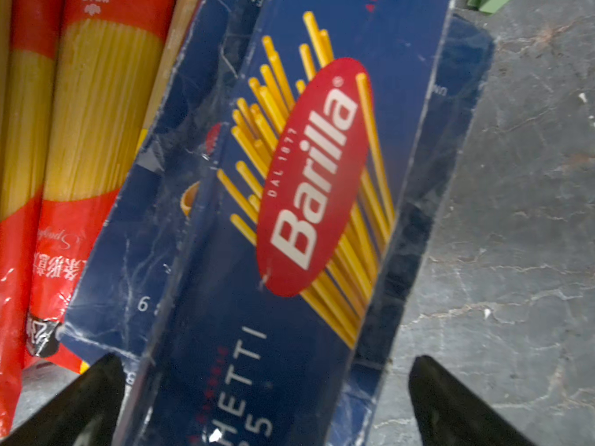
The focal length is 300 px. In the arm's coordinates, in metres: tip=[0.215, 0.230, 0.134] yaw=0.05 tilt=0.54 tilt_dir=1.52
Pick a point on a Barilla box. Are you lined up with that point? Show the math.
Barilla box: pixel (323, 163)
Spot straight below the gripper: (273, 367)
Gap right in the image: about 0.015 m
Gap up in the image: about 0.061 m
Image right, in the arm's axes = (cos(yaw), sin(yaw)) = (cos(0.05), sin(0.05)) = (0.999, 0.050)
Image up, in the arm's axes = (-sin(yaw), cos(yaw)) = (-0.050, 0.999)
Move = gap right * image right + gap up * image up = 0.015 * (0.999, 0.050) + 0.061 * (-0.050, 0.999) = (0.012, 0.062) m
Target = tip + move = (0.215, 0.230) + (0.012, 0.062) = (0.227, 0.292) m
Distance to move = sqrt(0.012^2 + 0.062^2) = 0.063 m
Lined up (within 0.02 m)? 0.063 >= 0.02, so no
